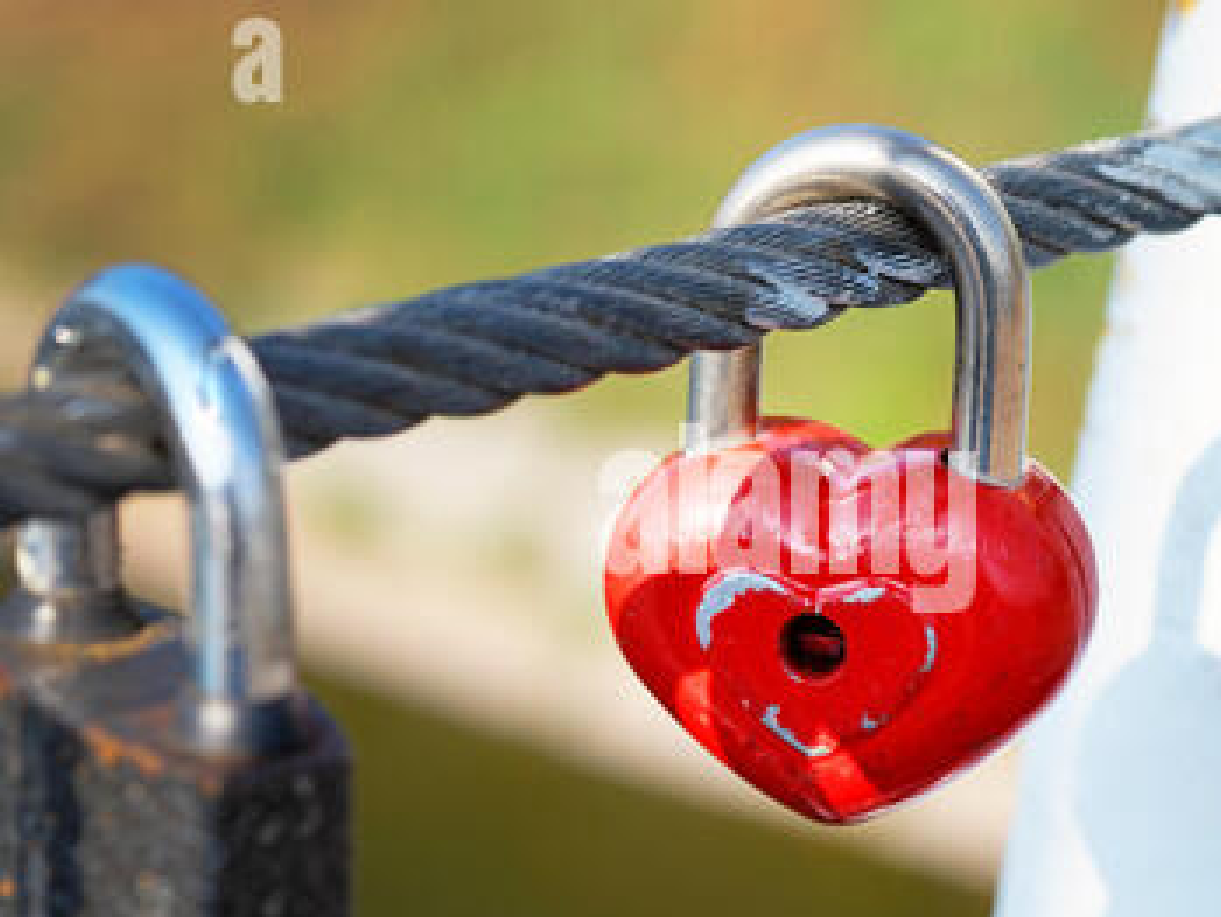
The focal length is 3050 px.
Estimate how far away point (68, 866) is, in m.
0.255
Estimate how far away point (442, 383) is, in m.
0.289
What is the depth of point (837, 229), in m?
0.316
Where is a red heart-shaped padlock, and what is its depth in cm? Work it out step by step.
Position in the image: (858, 540)
Endpoints: (809, 813), (921, 141)
Span in the image = √((921 - 809)² + (813 - 141)²) = 681 px
True span ≈ 7.7 cm
Distance = focal length · true span / span in the image = 3050 · 7.7 / 681 = 34.5 cm
